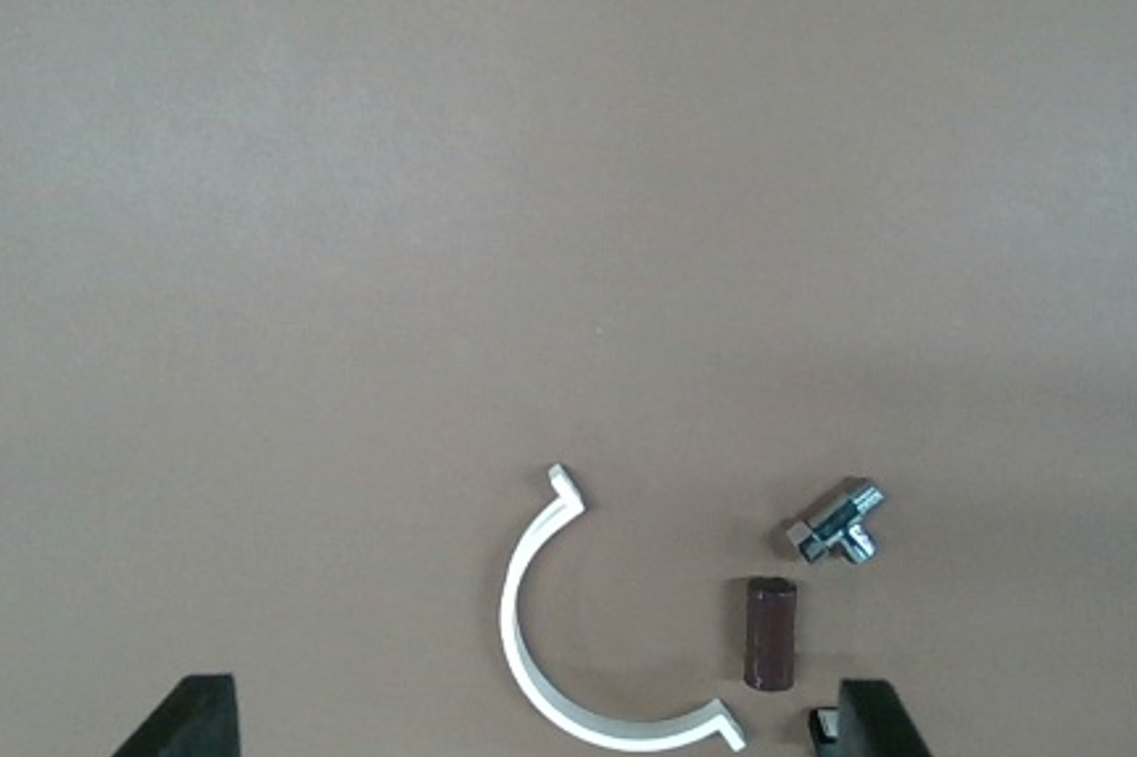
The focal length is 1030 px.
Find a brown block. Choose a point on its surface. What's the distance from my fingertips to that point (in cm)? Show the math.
Where the fingertips would meet: pixel (537, 738), depth ≈ 16.4 cm
Brown block: pixel (766, 629), depth ≈ 60.2 cm
Forward = object depth − fingertip depth = 60.2 − 16.4 = 43.8 cm
Right of the fingertips ≈ 10.7 cm
Down from the fingertips ≈ 10.1 cm
Distance = √(forward² + right² + down²) = √(43.8² + 10.7² + 10.1²) = 46.2 cm
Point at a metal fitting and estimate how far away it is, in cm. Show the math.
Location: (840, 523)
Edges: (805, 559), (882, 500)
Span in pixels = √((882 − 805)² + (559 − 500)²) = 97 px
Physical span ≈ 5.7 cm
Distance = focal length × physical span ÷ span in pixels = 1030 × 5.7 ÷ 97 = 60.5 cm
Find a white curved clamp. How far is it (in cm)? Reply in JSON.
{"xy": [526, 673], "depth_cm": 60.3}
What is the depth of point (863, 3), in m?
0.584
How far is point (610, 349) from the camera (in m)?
0.603
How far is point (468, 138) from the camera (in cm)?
59.0
